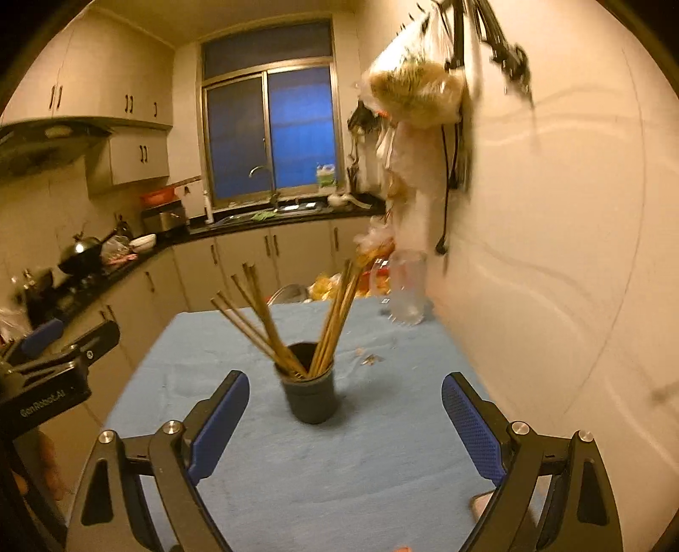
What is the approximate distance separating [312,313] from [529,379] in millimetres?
504

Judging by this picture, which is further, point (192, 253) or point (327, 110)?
point (327, 110)

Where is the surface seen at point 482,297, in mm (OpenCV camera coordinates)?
(335, -6, 571)

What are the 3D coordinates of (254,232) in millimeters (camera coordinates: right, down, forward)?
(-531, -400, 1461)

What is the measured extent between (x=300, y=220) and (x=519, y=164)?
4.156ft

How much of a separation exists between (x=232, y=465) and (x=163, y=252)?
5.035 ft

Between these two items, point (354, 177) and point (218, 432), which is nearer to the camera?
point (218, 432)

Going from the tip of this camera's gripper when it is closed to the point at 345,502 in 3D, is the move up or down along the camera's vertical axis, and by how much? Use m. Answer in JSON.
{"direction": "down", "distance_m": 0.203}

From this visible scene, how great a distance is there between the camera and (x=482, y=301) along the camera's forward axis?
0.57 meters

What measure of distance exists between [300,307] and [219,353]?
23.6cm

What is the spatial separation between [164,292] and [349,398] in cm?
147.3

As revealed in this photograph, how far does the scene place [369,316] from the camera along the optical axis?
60.1 centimetres

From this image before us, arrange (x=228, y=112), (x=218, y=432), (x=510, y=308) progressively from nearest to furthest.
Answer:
(x=218, y=432) → (x=510, y=308) → (x=228, y=112)

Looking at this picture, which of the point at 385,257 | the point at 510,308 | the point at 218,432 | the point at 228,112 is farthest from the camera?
the point at 228,112

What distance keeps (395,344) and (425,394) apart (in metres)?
0.14

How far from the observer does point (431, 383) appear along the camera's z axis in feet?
1.33

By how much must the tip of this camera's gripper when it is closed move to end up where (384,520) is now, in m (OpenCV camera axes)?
(0.045, 0.214, 0.085)

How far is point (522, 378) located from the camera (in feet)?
1.35

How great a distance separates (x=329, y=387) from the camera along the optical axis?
1.083ft

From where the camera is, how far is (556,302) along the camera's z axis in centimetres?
32.0

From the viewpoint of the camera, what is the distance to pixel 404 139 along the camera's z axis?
62.1 centimetres

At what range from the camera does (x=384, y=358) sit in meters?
0.47

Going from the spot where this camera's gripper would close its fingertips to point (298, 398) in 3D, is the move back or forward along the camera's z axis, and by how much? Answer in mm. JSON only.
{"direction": "forward", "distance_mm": 195}

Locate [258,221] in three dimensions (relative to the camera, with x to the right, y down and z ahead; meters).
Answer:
(-0.503, -0.461, 1.438)

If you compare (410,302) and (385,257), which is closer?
(410,302)

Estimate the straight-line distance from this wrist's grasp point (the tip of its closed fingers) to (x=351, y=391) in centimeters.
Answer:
29.9

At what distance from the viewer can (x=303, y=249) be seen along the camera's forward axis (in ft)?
5.07
